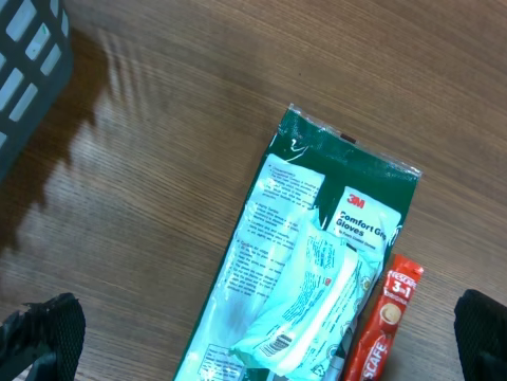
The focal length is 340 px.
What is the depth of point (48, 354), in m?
0.08
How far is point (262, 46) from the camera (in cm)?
31.6
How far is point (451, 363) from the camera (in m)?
0.31
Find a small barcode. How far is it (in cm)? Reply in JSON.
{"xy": [282, 340], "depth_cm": 23.9}
